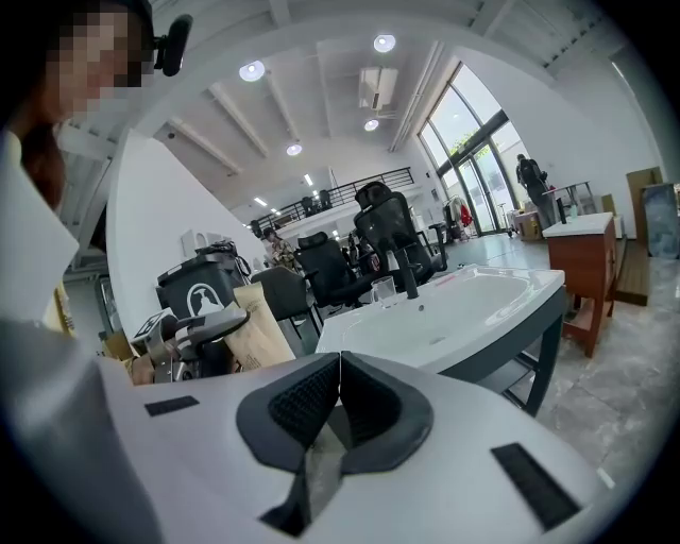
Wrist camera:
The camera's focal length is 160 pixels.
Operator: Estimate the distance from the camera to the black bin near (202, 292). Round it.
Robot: 23 inches.
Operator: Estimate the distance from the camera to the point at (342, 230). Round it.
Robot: 235 inches.
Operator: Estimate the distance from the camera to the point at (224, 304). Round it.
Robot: 35 inches.
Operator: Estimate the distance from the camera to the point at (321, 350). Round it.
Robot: 16 inches.
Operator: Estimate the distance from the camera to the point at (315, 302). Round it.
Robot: 54 inches.
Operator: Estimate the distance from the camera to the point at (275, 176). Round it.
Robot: 208 inches.
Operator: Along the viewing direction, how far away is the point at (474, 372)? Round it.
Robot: 9 inches.
